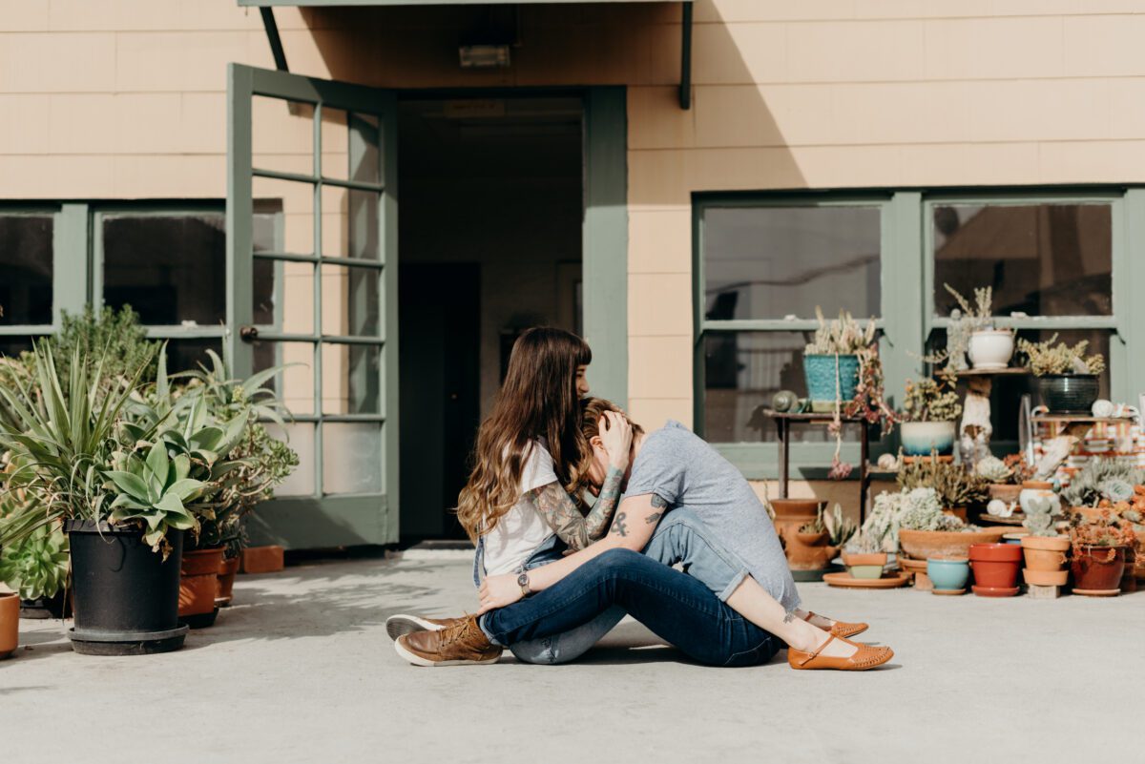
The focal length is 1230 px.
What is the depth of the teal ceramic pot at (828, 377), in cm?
560.9
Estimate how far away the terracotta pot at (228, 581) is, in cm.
453.5
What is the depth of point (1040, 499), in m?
5.004
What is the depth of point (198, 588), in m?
4.094
